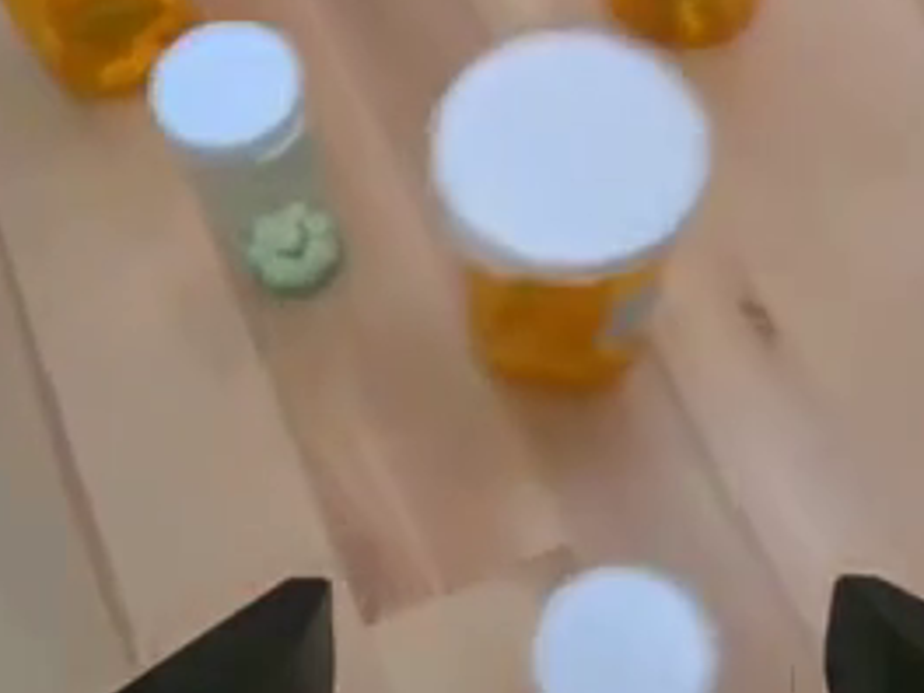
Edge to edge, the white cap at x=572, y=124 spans 1.7 in.
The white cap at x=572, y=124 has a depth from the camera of 7.2 in.
